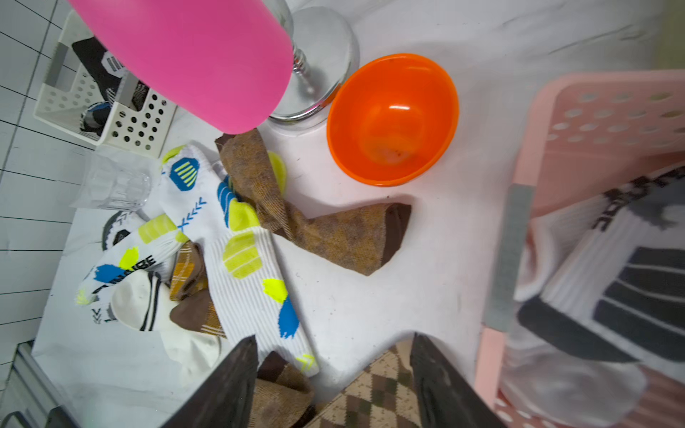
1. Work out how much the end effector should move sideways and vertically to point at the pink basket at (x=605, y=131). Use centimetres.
18.8 cm to the right; 6.2 cm up.
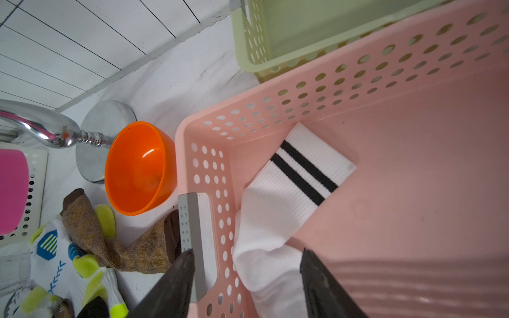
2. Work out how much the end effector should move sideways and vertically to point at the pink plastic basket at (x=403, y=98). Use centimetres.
15.0 cm to the right; 6.0 cm up.
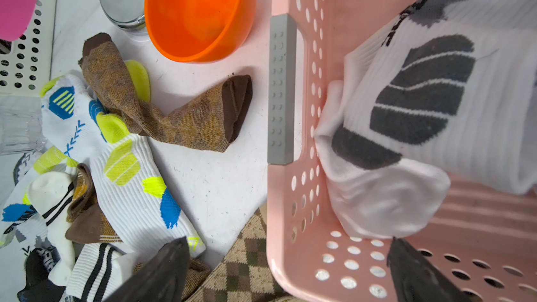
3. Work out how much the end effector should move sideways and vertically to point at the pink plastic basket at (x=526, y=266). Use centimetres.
14.5 cm to the right; 4.1 cm down.
